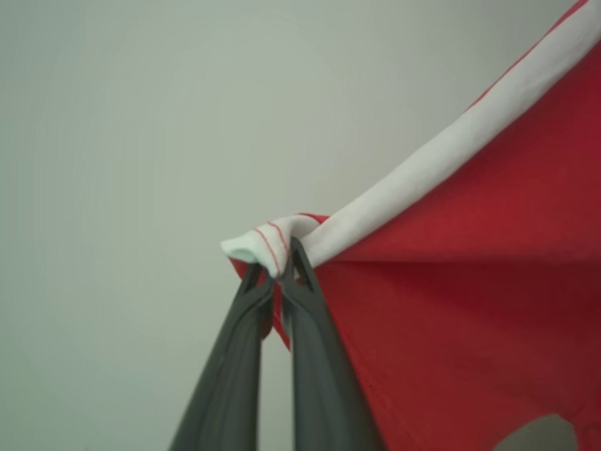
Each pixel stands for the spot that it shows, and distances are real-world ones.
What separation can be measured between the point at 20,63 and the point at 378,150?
456 mm

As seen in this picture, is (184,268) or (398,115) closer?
(184,268)

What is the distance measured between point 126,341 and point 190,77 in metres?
0.340

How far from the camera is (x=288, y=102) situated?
39.0cm

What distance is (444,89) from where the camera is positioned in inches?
16.90

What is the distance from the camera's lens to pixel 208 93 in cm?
37.0

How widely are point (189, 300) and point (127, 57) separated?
0.308 meters

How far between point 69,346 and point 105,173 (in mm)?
220

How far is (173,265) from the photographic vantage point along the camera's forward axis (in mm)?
367

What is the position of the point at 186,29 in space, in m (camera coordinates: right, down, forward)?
(-0.139, -0.240, 0.362)

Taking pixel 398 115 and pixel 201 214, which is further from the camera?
pixel 398 115

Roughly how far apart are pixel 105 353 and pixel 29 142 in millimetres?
275

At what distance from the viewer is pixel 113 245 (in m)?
0.350

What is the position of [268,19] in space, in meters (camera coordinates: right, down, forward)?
(-0.040, -0.260, 0.383)

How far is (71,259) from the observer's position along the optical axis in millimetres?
339

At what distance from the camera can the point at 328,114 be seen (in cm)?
40.2

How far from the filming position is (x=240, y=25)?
1.235 feet

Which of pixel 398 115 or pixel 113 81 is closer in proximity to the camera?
pixel 113 81

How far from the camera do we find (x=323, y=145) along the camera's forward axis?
1.323ft

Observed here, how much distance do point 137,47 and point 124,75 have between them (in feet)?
0.124

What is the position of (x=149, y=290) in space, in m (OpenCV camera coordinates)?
(-0.190, 0.081, 0.361)
